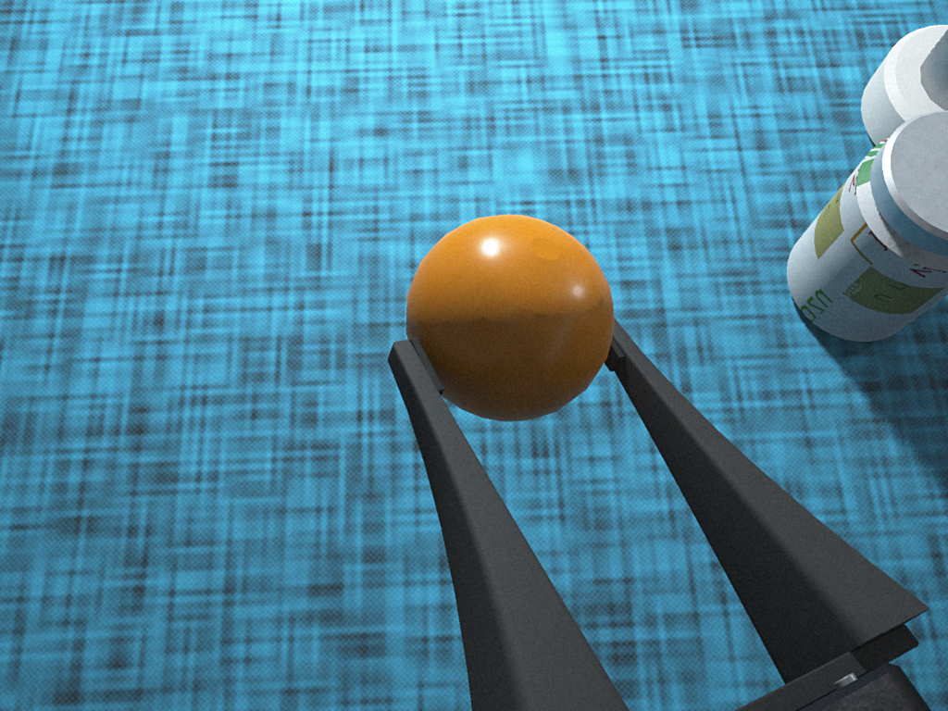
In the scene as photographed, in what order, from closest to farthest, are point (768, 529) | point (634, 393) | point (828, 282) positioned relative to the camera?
point (768, 529), point (634, 393), point (828, 282)

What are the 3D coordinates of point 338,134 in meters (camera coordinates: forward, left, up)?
(0.461, 0.076, 0.123)

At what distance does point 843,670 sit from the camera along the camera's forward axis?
7.72 inches

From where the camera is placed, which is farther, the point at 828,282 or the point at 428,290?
the point at 828,282

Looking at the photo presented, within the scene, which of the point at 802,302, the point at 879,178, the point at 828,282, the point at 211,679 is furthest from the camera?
the point at 802,302

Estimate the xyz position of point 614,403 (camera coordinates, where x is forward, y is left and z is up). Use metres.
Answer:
(0.409, -0.069, -0.024)

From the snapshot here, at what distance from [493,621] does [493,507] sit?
0.028 meters

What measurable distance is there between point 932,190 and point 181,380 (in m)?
0.347

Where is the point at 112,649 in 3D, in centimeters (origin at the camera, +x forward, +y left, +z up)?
(36.8, 16.1, -13.1)

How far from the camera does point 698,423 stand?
0.786ft

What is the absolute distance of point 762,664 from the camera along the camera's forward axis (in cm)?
36.8

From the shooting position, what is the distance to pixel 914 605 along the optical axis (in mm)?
208

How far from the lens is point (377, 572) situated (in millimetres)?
380

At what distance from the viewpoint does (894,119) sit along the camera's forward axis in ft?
1.433

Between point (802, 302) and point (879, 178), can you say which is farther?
point (802, 302)

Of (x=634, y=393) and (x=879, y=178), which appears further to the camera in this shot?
(x=879, y=178)

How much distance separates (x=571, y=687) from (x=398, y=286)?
0.947 feet

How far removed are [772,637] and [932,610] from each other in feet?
0.681

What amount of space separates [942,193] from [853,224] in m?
0.037

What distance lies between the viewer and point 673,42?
0.485m

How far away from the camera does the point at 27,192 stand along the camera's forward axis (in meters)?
0.446

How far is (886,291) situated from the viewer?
1.198 ft

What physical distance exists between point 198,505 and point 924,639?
33.9 centimetres
